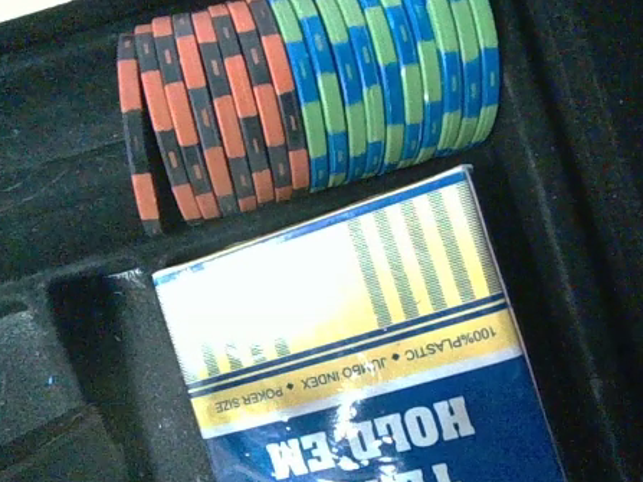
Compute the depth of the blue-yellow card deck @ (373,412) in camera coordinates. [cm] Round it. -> It's about 10 centimeters away.
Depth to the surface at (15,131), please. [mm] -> 132 millimeters or so.
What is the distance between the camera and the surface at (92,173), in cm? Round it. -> 14 centimeters or so.
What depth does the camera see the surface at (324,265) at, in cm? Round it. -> Maybe 10 centimeters.
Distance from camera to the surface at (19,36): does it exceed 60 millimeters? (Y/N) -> Y
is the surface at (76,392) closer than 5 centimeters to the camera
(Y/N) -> N
